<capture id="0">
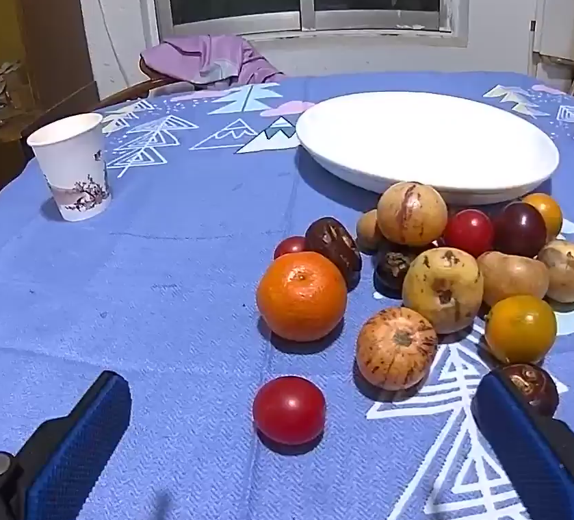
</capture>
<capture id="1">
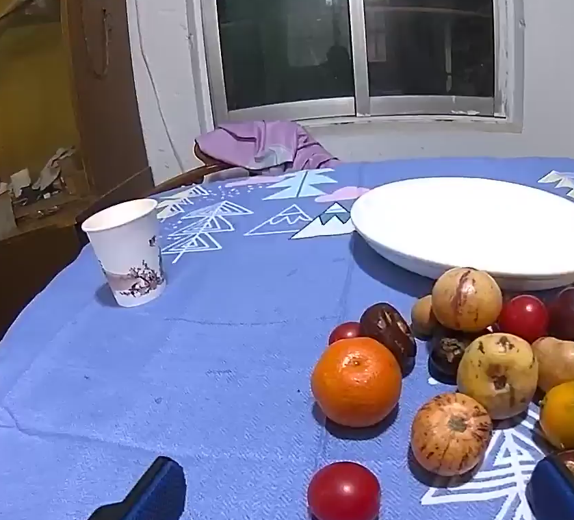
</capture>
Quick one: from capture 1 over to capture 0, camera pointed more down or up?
down

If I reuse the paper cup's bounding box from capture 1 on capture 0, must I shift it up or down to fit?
up

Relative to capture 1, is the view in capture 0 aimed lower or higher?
lower

